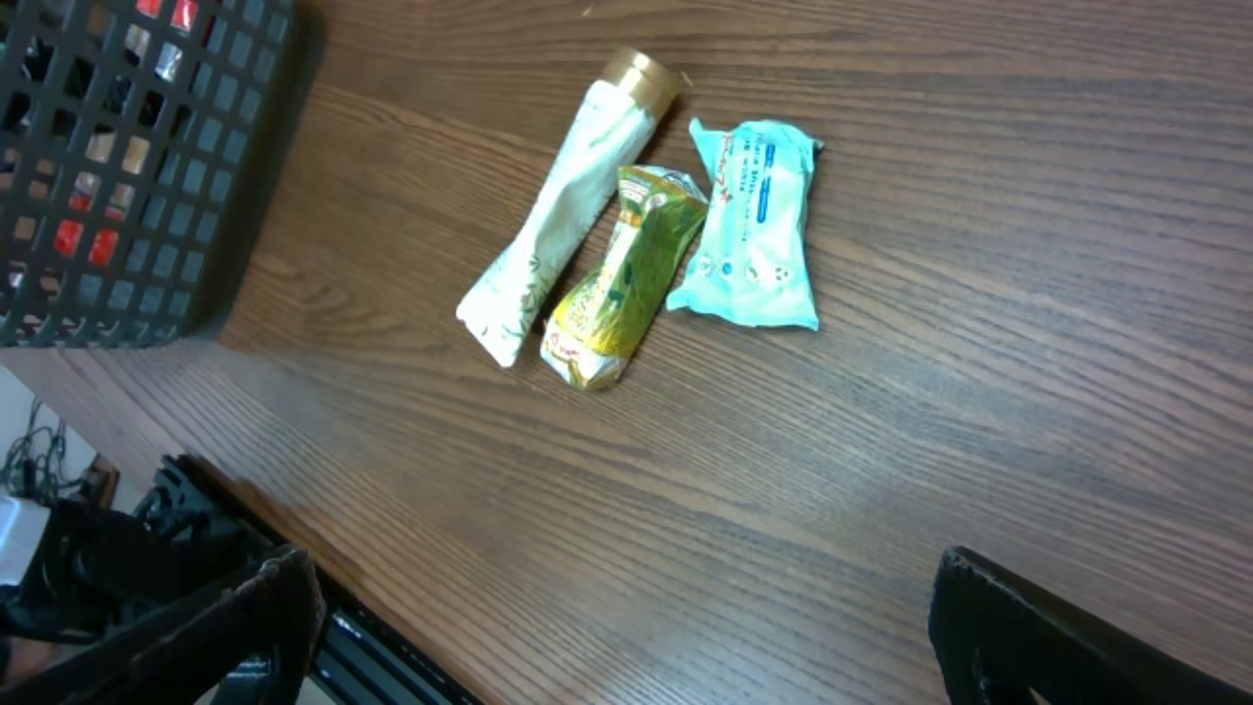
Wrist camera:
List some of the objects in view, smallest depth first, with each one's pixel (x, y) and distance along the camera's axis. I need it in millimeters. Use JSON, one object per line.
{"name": "light blue snack packet", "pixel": [746, 267], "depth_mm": 358}
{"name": "green yellow snack packet", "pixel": [598, 326], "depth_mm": 369}
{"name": "white tube", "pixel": [617, 116], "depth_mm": 395}

